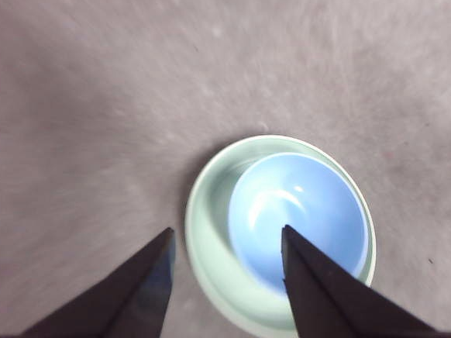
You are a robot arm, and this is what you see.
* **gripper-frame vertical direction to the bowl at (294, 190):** down
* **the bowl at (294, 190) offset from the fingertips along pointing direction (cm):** 24.2
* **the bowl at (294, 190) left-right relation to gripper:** right
